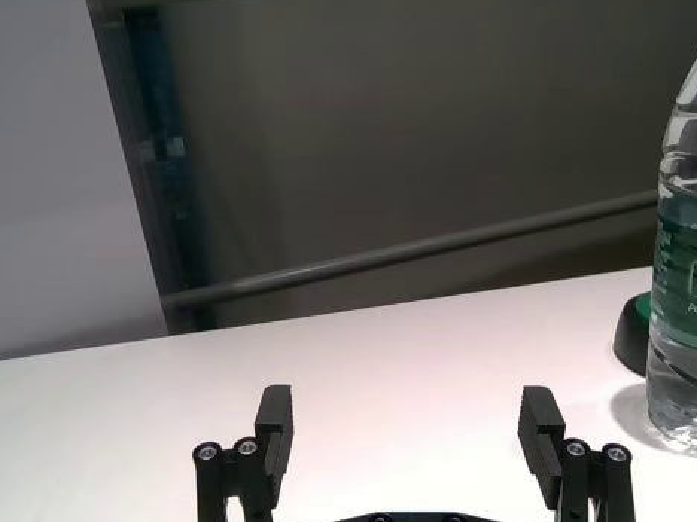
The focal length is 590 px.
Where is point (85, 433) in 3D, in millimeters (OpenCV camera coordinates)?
(-167, 110, 381)

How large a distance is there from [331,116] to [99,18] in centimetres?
41.7

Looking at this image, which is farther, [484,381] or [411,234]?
[411,234]

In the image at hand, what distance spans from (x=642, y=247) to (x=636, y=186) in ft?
0.405

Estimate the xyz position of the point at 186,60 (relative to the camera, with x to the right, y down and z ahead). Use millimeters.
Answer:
(-220, -275, 797)

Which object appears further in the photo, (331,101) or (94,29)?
(331,101)

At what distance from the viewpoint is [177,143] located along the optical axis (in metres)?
0.831

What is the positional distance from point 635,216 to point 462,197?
0.343 meters

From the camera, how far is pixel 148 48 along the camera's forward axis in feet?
2.576

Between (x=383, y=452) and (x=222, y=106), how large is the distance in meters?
0.628

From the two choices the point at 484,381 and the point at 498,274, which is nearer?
the point at 484,381

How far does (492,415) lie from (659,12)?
2.805ft

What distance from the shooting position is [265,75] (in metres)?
0.822

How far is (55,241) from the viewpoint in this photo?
48.3 centimetres

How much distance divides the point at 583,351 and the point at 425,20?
610 mm

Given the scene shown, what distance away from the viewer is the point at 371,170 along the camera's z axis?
0.896 meters

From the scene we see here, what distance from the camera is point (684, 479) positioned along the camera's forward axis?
0.274 metres

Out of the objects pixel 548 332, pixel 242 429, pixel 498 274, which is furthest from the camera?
pixel 498 274

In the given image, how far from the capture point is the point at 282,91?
2.731ft

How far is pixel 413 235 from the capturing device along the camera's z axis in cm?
94.5

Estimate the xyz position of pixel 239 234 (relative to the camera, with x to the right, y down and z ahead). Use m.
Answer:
(-0.164, -0.041, 0.889)

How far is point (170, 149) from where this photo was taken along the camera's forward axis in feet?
2.732

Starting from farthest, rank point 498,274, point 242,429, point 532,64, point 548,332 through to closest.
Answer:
point 498,274, point 532,64, point 548,332, point 242,429
